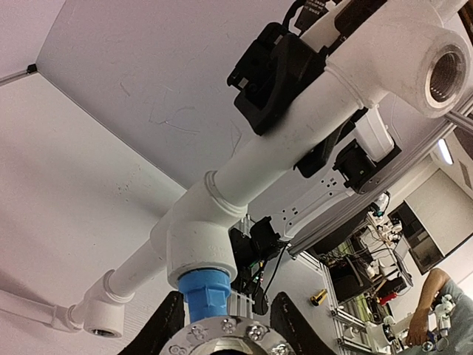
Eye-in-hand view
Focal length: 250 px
[request] How far to the side of the end effector does the white tee fitting at (411, 58) lie? I need it in inches.
[reply] 2.8 right
[request] Is the white pipe at (326, 103) beyond where the jaws end up after a 3.1 inches advance along their pointing direction? True or false?
[reply] false
[request] Which way should the end effector shift to line up with the white pipe at (326, 103), left or right?
[reply] right
[request] Still short of the white tee fitting at (411, 58) after the jaws advance 2 inches straight ahead? True or false?
[reply] false
[request] Please report the up or down distance, in the wrist camera image, between the gripper's pointing line and the white pipe at (326, 103). I need it in inches.
[reply] 2.7 up
